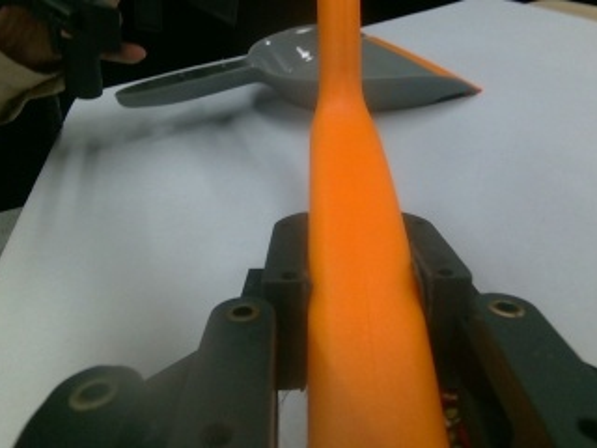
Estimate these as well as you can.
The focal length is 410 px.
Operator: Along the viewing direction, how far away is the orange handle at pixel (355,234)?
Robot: 89 mm.
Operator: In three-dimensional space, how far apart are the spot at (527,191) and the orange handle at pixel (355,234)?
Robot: 150 mm.
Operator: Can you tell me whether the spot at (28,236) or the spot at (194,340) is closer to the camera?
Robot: The spot at (194,340).
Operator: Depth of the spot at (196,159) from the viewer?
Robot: 287 mm.
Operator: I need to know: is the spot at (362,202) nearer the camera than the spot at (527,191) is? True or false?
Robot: True.
